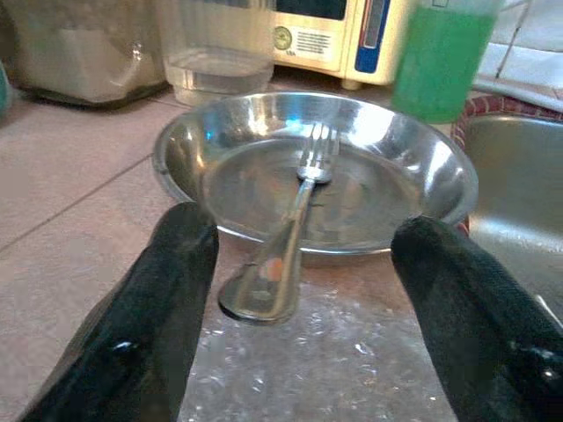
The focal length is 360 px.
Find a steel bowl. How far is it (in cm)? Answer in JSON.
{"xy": [227, 156], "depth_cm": 21.5}
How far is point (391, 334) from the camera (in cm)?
12.0
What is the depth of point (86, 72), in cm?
24.6
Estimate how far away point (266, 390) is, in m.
0.10
